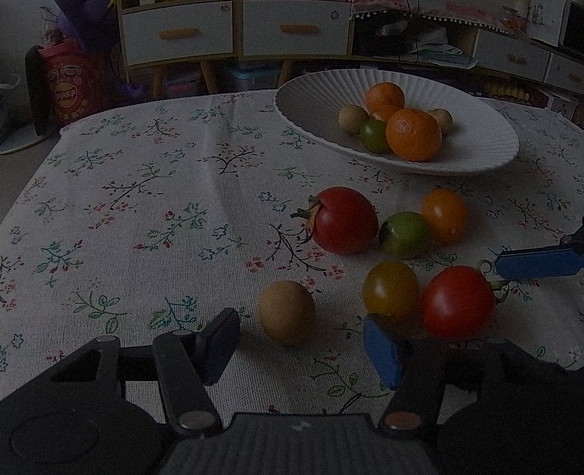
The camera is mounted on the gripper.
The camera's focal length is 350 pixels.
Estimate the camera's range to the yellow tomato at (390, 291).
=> 15.4 cm.
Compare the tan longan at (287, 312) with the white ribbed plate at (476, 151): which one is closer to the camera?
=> The tan longan.
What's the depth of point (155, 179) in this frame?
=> 25.3 cm.
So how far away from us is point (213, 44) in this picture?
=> 99.0 cm.
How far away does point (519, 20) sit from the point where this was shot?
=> 116.7 cm.
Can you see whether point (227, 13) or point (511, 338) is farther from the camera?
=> Point (227, 13).
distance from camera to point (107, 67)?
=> 106.5 cm.
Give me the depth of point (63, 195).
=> 23.8 cm.
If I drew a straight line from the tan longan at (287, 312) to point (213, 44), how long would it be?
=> 109.6 cm.
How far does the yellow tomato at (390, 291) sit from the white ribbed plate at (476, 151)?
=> 16.6 cm.
